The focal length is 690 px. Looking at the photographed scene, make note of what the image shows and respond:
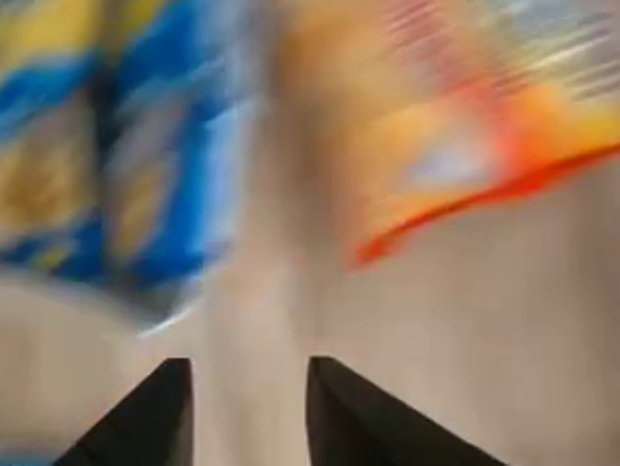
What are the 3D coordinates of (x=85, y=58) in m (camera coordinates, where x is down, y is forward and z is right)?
(-0.059, 0.227, -0.075)

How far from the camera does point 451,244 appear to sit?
0.311m

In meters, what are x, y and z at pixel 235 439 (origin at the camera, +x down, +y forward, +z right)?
(0.097, 0.320, -0.035)

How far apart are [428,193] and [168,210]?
0.113 meters

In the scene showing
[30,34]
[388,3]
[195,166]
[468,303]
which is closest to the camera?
[195,166]

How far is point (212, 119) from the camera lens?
204 millimetres

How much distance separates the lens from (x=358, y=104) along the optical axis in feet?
0.899

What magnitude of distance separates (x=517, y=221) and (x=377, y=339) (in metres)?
0.076

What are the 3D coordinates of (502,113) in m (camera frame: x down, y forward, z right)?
(-0.043, 0.273, 0.069)

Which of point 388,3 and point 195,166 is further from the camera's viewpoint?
point 388,3

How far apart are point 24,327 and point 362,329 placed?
165 mm

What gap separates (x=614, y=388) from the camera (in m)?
0.307

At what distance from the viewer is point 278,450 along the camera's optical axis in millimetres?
318

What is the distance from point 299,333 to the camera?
31.6 cm

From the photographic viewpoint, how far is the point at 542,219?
1.009 feet

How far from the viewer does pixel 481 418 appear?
0.311 m

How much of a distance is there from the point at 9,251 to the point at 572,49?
22.0 cm

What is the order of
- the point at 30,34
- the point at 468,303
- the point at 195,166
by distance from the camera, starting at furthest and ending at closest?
the point at 468,303 → the point at 30,34 → the point at 195,166

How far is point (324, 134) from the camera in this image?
0.282 metres

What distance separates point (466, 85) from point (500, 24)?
0.081 feet

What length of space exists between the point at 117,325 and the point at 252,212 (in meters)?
0.084

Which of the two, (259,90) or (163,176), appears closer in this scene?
(163,176)

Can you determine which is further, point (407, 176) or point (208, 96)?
point (407, 176)
